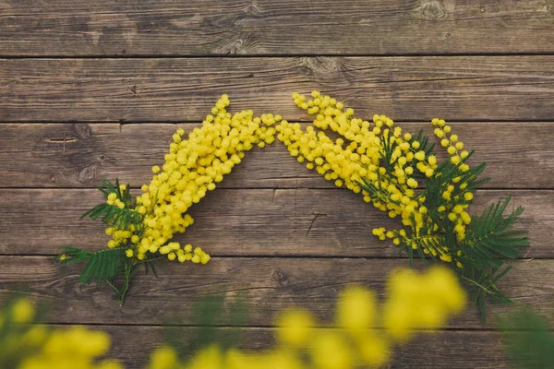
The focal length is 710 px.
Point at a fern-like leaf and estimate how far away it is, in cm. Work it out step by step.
Position in the image: (97, 263)
Endpoints: (64, 260), (124, 266)
Apparent size = sqrt((124 - 64)^2 + (266 - 260)^2) = 60 px
True size ≈ 7.5 cm
Distance from the camera = focal length * true size / apparent size = 710 * 7.5 / 60 = 88.8 cm
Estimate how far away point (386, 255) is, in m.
0.91
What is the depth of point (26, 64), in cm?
93.4
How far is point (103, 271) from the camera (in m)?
0.89
